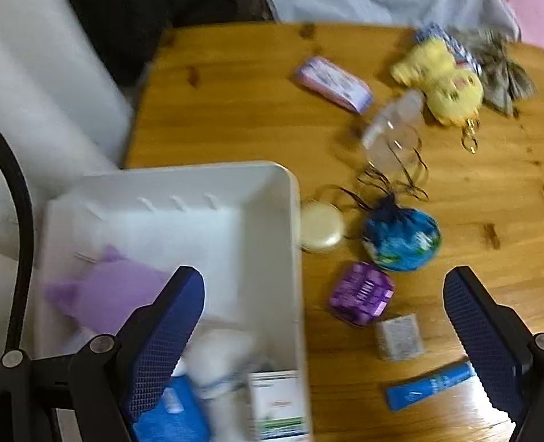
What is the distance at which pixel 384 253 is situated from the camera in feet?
0.980

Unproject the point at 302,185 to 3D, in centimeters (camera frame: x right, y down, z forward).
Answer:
(3.2, -3.7, 36.0)

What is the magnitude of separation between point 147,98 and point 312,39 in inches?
9.23

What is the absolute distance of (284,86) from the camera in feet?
1.329

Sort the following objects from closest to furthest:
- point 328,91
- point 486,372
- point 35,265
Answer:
point 486,372, point 35,265, point 328,91

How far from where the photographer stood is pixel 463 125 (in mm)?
358

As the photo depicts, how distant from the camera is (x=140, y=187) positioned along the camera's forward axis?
31.1 centimetres

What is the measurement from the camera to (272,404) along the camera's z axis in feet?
0.719

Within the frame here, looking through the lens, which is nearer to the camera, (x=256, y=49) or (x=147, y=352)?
(x=147, y=352)

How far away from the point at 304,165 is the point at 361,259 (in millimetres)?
117

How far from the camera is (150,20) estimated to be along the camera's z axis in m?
0.351

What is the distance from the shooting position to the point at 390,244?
29.7 centimetres

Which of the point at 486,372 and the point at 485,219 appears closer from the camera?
the point at 486,372

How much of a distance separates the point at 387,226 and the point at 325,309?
0.096 metres

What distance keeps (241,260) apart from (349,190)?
0.428 ft

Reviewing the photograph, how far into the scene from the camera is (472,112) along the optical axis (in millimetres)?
337

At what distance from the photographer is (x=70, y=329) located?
0.293 metres

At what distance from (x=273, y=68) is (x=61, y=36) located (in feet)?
0.879

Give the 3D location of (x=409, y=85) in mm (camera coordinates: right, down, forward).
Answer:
(163, -162, 372)

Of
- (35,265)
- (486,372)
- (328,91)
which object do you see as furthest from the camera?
(328,91)

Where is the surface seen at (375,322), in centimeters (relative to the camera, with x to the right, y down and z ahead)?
(9.4, 9.7, 30.6)

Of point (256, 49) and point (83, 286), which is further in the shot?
point (256, 49)

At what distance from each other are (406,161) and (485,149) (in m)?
0.107
